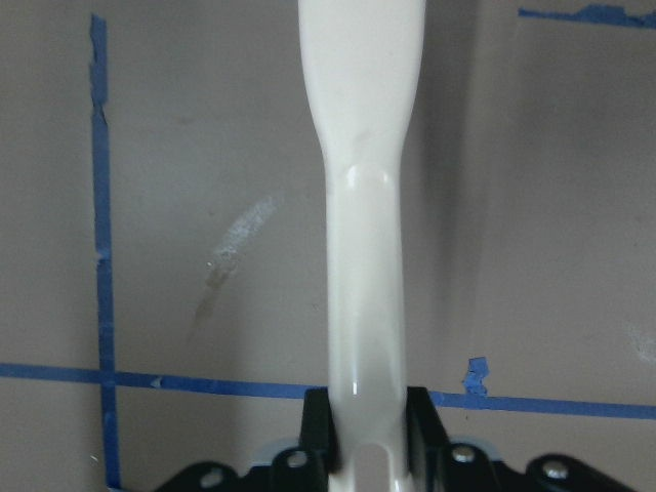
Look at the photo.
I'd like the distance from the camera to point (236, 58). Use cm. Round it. 28 cm
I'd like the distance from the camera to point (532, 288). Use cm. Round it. 32 cm
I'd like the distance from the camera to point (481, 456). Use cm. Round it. 11 cm
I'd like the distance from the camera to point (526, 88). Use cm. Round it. 28 cm
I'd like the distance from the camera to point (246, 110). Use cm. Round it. 29 cm
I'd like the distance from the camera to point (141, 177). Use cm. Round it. 30 cm
